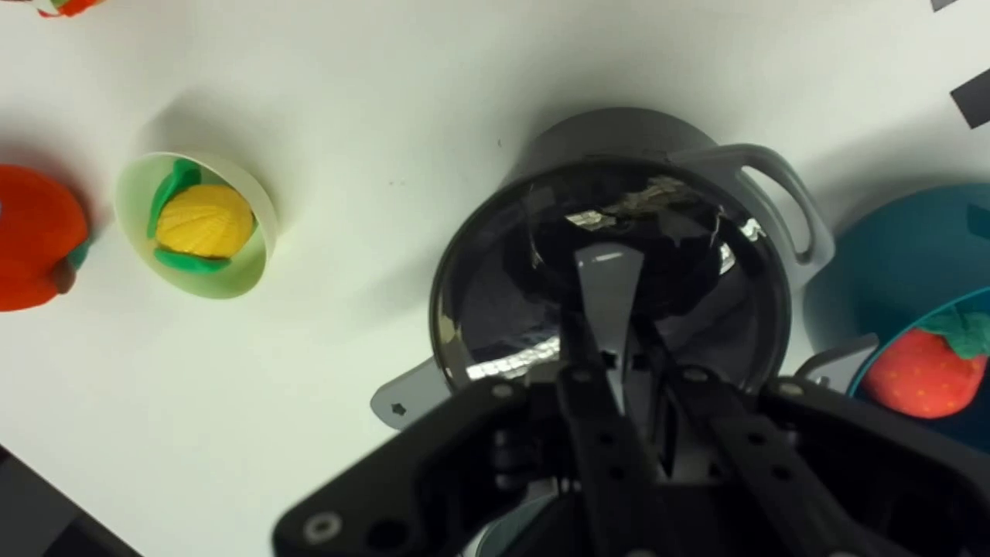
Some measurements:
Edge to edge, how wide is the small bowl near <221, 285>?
about 7.9 centimetres

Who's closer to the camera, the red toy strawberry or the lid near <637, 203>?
the lid

